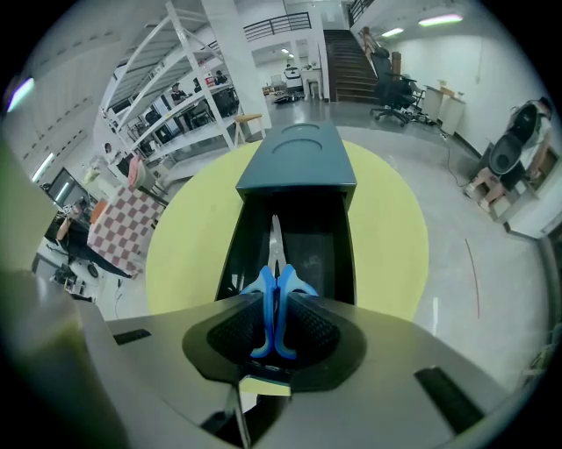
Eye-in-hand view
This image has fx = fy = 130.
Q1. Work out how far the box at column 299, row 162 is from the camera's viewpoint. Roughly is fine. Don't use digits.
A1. Sixteen centimetres

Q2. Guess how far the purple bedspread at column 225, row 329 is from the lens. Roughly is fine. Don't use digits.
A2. Not found

